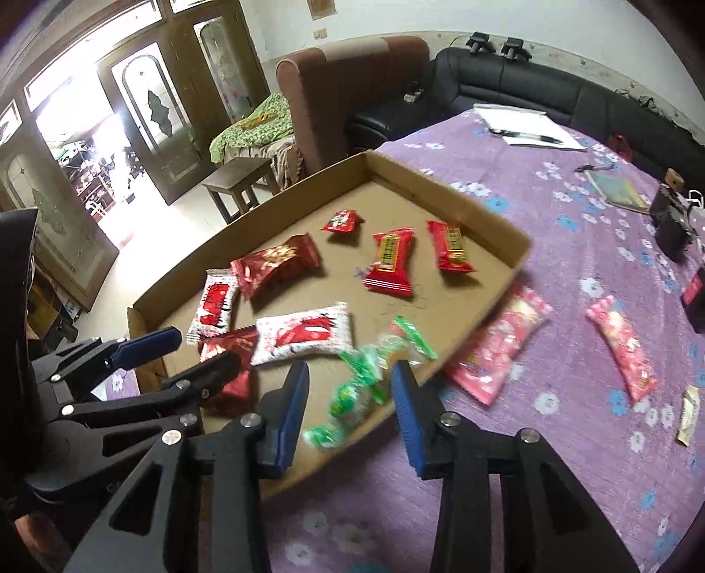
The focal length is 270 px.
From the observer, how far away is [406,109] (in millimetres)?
1087

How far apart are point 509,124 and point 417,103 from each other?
3.376ft

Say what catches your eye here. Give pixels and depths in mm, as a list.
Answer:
- pen [526,135]: 337 mm
- purple flowered cloth [551,229]: 217 mm

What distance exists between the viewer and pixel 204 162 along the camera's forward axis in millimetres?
2371

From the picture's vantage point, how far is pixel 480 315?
0.15 meters

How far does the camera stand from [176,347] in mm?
166

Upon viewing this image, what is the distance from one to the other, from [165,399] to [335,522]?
0.392 feet

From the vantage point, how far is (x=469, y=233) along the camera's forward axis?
0.732 ft

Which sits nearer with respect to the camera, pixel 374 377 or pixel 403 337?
pixel 374 377

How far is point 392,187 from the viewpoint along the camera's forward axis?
0.901ft

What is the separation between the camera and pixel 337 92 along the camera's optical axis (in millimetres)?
1006

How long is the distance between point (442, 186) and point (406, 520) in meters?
0.26

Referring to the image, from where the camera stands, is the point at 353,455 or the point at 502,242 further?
the point at 502,242

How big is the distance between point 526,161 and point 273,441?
433 millimetres

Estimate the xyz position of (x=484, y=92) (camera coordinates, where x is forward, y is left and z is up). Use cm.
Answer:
(94.9, -67.1, 102.4)

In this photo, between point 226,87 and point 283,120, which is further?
point 226,87

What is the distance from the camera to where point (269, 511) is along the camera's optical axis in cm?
12.8

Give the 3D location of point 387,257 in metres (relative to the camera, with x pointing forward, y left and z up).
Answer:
(0.200, -0.027, 0.029)
